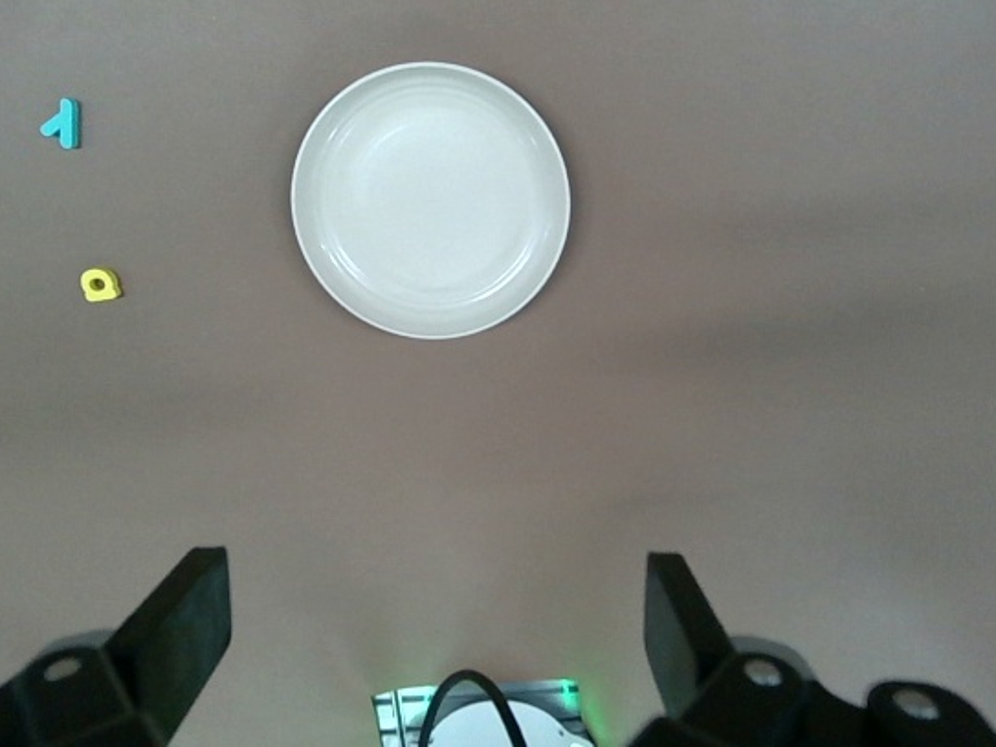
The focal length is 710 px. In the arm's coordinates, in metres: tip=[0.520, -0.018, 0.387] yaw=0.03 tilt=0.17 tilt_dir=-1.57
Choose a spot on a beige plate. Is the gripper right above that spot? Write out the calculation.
Beige plate: at (431, 200)
Where the gripper would land: (472, 241)
Gap right in the picture: about -0.029 m
Gap up in the picture: about 0.031 m
Picture right, in the arm's axes = (cos(yaw), sin(yaw)) = (cos(0.03), sin(0.03)) = (1.000, 0.030)
Picture up, in the arm's axes = (-sin(yaw), cos(yaw)) = (-0.030, 1.000)
Move = gap right * picture right + gap up * picture up = -0.029 * (1.000, 0.030) + 0.031 * (-0.030, 1.000) = (-0.030, 0.030) m
Target = tip + move = (0.520, -0.018) + (-0.030, 0.030) = (0.490, 0.012) m
Length of the move = sqrt((-0.030)^2 + 0.030^2) = 0.042 m
Lined up (within 0.02 m)? 0.042 >= 0.02, so no
